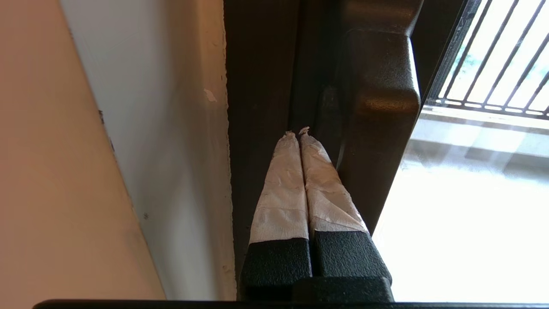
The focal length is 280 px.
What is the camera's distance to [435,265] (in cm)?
119.0

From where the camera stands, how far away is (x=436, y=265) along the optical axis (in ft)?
3.92
